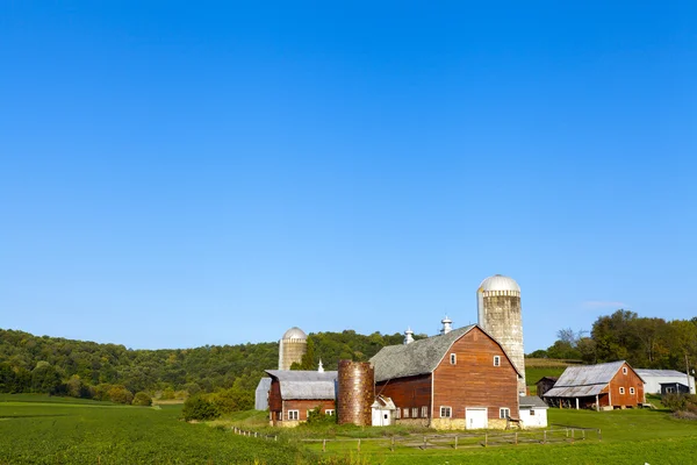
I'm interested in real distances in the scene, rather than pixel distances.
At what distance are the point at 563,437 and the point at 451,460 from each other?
13732 millimetres

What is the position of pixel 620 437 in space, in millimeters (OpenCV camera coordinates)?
(16713, 12579, 42594)

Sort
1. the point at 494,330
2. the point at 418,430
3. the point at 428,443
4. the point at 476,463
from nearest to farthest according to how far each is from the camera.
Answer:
the point at 476,463
the point at 428,443
the point at 418,430
the point at 494,330

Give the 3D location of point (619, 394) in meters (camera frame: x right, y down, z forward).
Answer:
(26.67, 15.93, 68.25)

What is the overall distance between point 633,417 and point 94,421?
45.9 meters

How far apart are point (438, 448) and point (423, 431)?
9.94m

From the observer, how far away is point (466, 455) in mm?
32906

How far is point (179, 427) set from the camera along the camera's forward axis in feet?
170

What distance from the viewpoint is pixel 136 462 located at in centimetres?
2798

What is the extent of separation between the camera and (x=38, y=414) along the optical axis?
76.2 metres

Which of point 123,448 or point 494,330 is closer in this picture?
point 123,448

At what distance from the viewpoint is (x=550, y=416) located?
200 ft

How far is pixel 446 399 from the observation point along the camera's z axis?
51.4 meters

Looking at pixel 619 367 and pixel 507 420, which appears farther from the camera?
pixel 619 367

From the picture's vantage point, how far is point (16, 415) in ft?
243

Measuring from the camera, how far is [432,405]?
1994 inches

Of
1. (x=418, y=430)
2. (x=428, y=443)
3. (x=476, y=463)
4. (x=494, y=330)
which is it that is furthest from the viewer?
(x=494, y=330)

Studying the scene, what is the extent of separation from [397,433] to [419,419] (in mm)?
7325

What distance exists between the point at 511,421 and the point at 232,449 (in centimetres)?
2808

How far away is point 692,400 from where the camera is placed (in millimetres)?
58188

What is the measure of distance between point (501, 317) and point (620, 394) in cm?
1433

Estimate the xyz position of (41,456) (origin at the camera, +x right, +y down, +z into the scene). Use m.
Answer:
(-13.82, 10.06, 31.22)

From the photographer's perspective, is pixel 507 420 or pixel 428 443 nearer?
pixel 428 443
